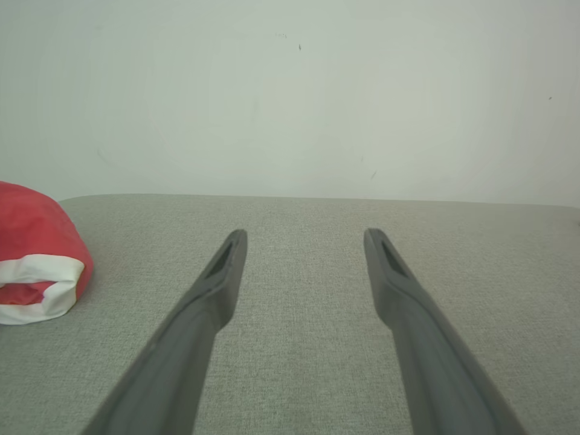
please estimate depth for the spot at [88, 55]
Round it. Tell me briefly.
Close to 0.56 m.
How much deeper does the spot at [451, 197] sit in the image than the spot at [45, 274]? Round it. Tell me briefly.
0.46 m behind.
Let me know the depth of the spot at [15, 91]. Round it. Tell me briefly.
0.58 m, roughly.
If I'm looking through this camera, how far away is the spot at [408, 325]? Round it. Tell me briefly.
Estimated at 0.08 m.
